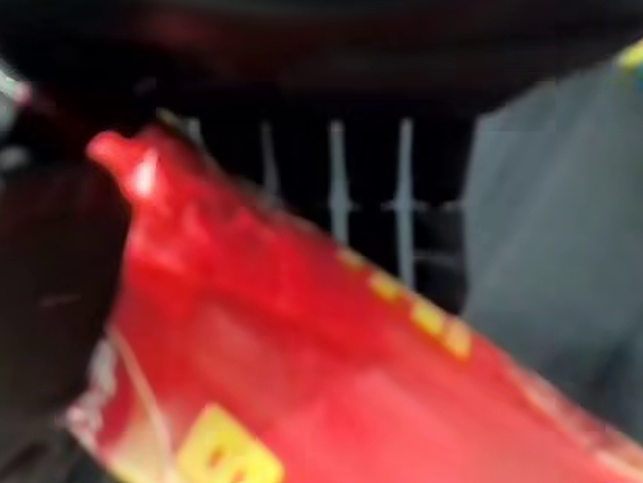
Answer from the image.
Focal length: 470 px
1. How far back from the lens is point (400,269) (cm)?
11.3
2. Estimate the true distance between point (80,383) and point (400,269). Give it in cm.
6.9
3. How far does the camera sit from point (80,383) (cm)?
7.7
4. What's the z-distance of point (623,449) from the camera (cm)?
7.6
5. Distance from point (578,471) to point (138,158) (cm)?
8.7
